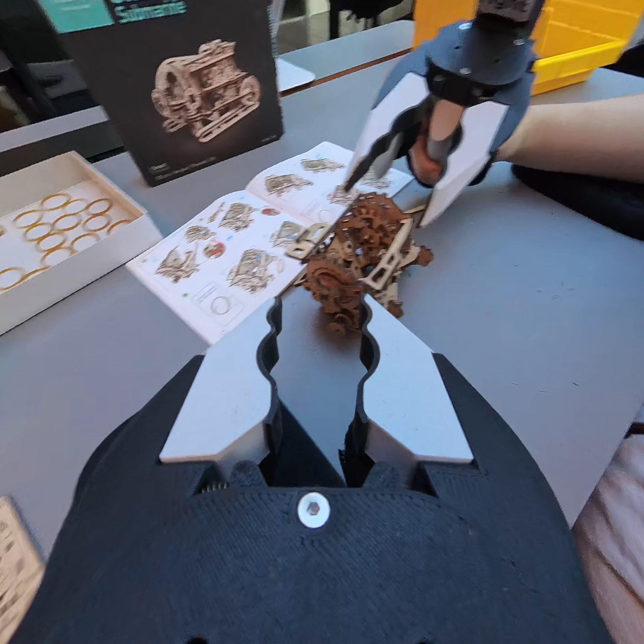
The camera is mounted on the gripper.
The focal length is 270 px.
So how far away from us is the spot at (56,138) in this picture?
39.1 centimetres.
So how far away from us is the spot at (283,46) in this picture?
300.7 centimetres.
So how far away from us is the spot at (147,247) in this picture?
26.9 centimetres.
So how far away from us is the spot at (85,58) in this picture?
22.8 centimetres.
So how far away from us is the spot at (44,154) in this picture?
36.8 centimetres.
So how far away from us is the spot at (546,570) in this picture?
4.6 centimetres.
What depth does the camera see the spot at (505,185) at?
32.3 centimetres.
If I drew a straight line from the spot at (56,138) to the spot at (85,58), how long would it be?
25.0 centimetres.
